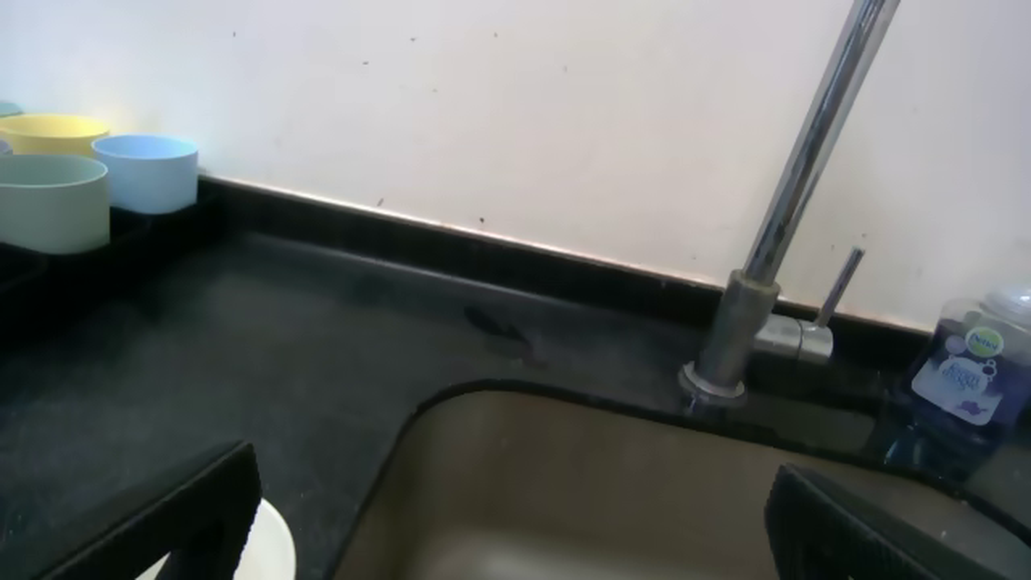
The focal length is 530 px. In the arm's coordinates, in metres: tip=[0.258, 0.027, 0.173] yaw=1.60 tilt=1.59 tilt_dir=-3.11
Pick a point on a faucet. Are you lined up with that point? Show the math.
Faucet: pixel (749, 329)
Where the gripper would land if lowered vertically: below the picture
Error right in the picture ≈ 0.181 m
Error up in the picture ≈ 0.262 m
Picture right, in the arm's axes = (cos(yaw), sin(yaw)) = (cos(1.60), sin(1.60)) = (-0.029, 1.000)
Picture up, in the arm's axes = (-sin(yaw), cos(yaw)) = (-1.000, -0.029)
Move = error right × picture right + error up × picture up = 0.181 × (-0.029, 1.000) + 0.262 × (-1.000, -0.029) = (-0.267, 0.173) m
Goal = tip + move = (0.258, 0.027) + (-0.267, 0.173) = (-0.009, 0.200) m
Distance to move = √((-0.267)² + 0.173²) = 0.318 m
Lined up (within 0.02 m)? 0.318 ≥ 0.02, so no
